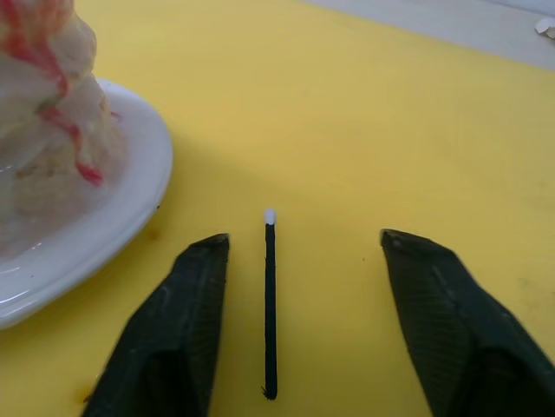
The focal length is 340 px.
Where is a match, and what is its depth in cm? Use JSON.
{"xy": [270, 304], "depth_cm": 9.4}
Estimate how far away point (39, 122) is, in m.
0.080
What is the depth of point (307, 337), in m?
0.089
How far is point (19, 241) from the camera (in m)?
0.084
